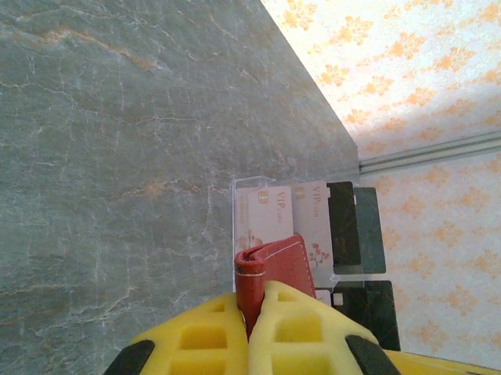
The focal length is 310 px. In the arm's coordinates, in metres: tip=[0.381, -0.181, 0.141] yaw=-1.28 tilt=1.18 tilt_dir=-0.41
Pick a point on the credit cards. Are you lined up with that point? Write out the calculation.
Credit cards: at (265, 215)
Going straight down, the gripper lands at: (49, 299)
Offset right in the picture ≈ 0.169 m
Offset up in the picture ≈ 0.076 m
Picture right, in the arm's axes = (cos(yaw), sin(yaw)) = (cos(-1.28), sin(-1.28)) = (0.287, -0.958)
Picture up, in the arm's axes = (-sin(yaw), cos(yaw)) = (0.958, 0.287)
Move = offset right * picture right + offset up * picture up = 0.169 * (0.287, -0.958) + 0.076 * (0.958, 0.287) = (0.121, -0.140) m
Goal = tip + move = (0.381, -0.181) + (0.121, -0.140) = (0.502, -0.321) m
Length of the move = sqrt(0.121^2 + (-0.140)^2) = 0.185 m
Lined up (within 0.02 m)? 0.185 >= 0.02, so no
